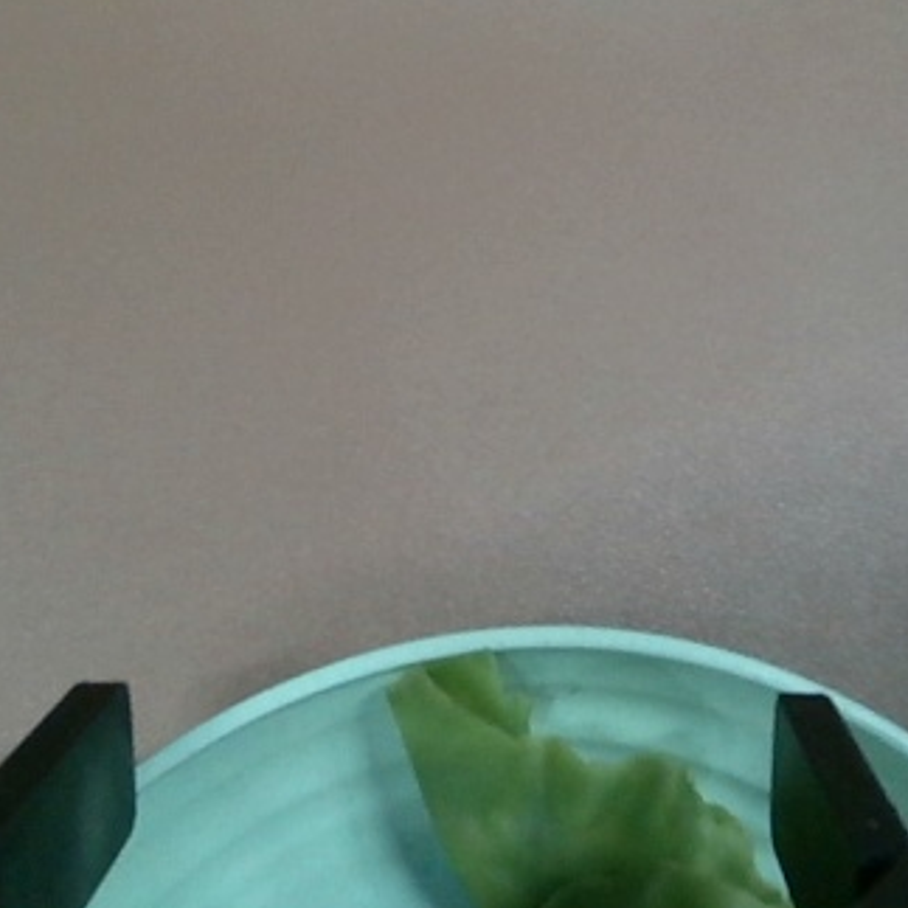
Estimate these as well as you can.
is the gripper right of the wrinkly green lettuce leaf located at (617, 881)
no

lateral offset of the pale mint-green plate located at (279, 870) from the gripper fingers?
left: 1.0 in

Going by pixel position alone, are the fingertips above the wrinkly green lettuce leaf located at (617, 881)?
yes

